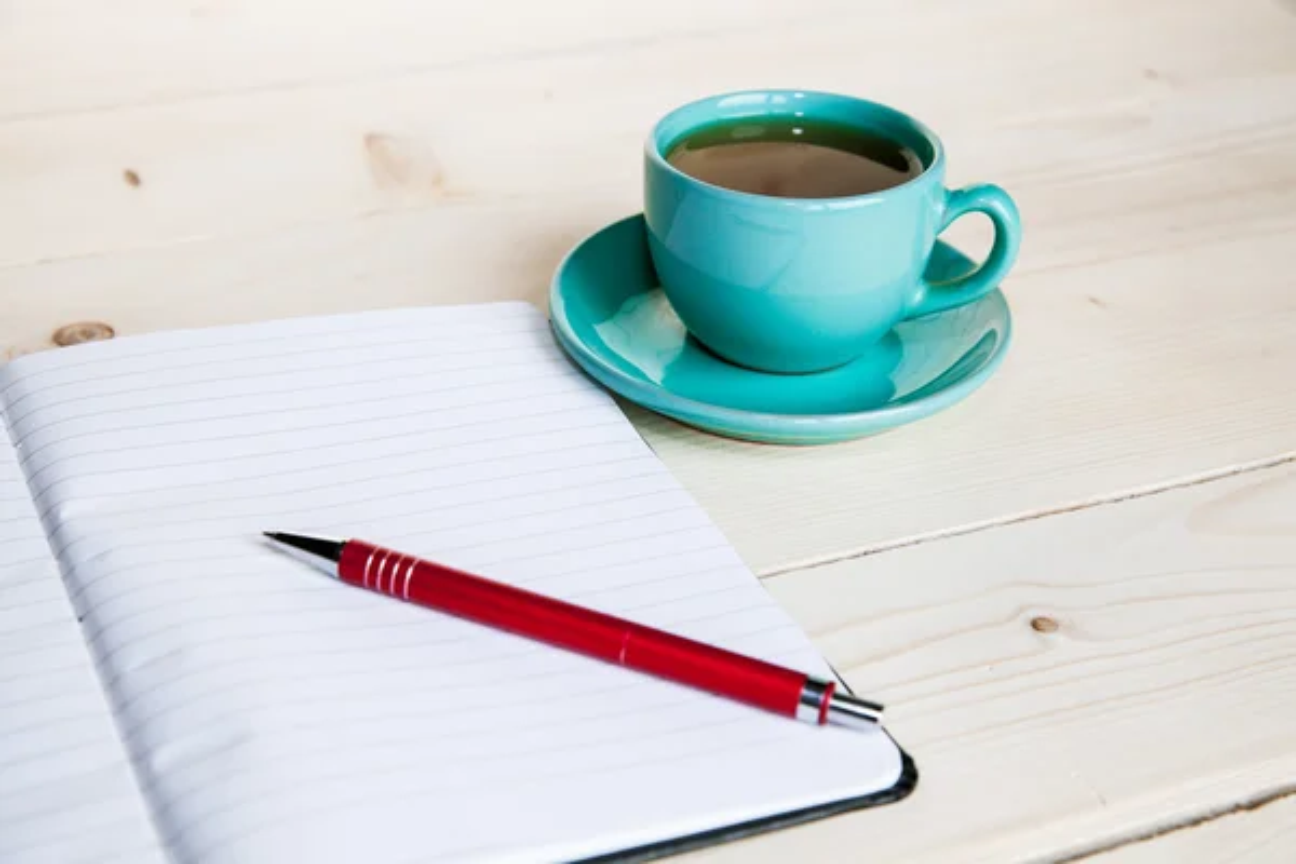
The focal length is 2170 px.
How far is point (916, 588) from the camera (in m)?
0.559
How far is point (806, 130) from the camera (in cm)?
64.2
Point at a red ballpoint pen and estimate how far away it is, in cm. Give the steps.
Pixel: (582, 631)
Endpoints: (266, 532), (880, 722)
Span in pixels = √((880 - 266)² + (722 - 532)²) = 643 px
Actual span ≈ 15.3 cm
Distance from the camera = focal length · actual span / span in pixels = 2170 · 15.3 / 643 = 51.6 cm
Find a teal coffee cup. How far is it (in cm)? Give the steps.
Pixel: (813, 230)
Endpoints: (644, 208), (1016, 247)
Span in pixels = √((1016 - 644)² + (247 - 208)²) = 374 px
Actual span ≈ 10.5 cm
Distance from the camera = focal length · actual span / span in pixels = 2170 · 10.5 / 374 = 60.9 cm
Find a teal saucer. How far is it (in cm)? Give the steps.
Pixel: (744, 398)
Endpoints: (554, 325), (981, 381)
Span in pixels = √((981 - 554)² + (381 - 325)²) = 431 px
Actual span ≈ 12.6 cm
Distance from the camera = focal length · actual span / span in pixels = 2170 · 12.6 / 431 = 63.4 cm
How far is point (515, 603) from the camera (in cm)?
52.5
